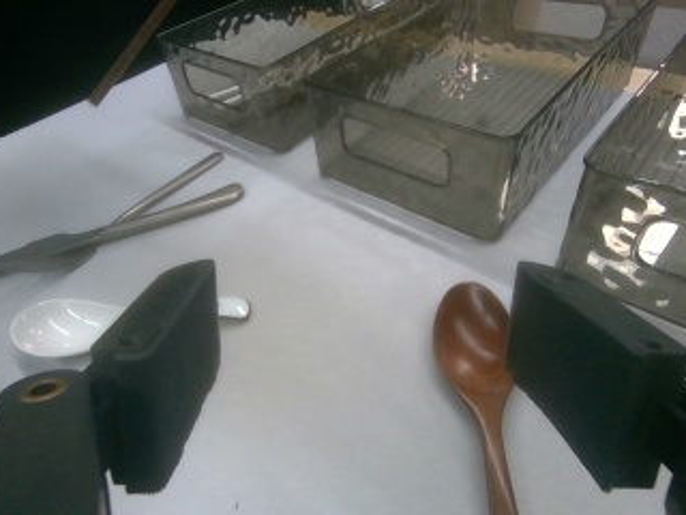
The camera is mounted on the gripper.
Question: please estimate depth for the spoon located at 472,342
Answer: approximately 23.1 centimetres

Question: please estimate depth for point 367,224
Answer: approximately 32.4 centimetres

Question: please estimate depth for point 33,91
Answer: approximately 94.8 centimetres

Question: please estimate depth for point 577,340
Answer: approximately 7.9 centimetres

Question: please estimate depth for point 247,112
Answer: approximately 38.9 centimetres

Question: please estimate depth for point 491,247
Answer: approximately 29.8 centimetres

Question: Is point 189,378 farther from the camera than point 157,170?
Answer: no

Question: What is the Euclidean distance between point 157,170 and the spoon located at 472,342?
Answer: approximately 30.3 centimetres

